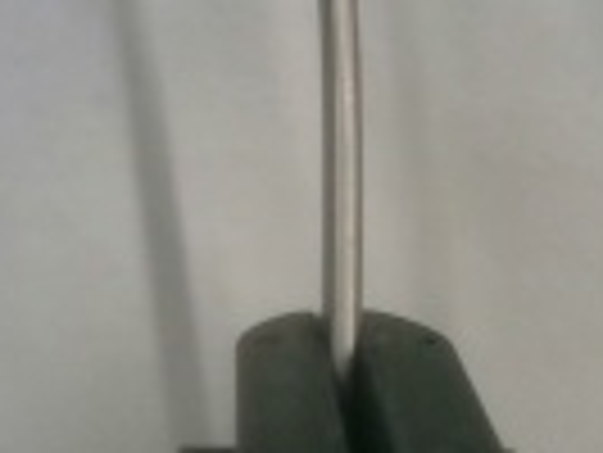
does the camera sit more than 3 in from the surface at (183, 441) Yep.
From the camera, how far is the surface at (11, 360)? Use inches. It's roughly 5.0 in from the lens.
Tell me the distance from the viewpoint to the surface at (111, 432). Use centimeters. Maybe 12.7 cm.
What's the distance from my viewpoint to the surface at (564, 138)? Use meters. Roughly 0.157 m from the viewpoint.
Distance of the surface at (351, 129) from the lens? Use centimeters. That's 14.2 cm.
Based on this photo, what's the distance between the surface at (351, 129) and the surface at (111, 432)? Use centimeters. 5.4 cm
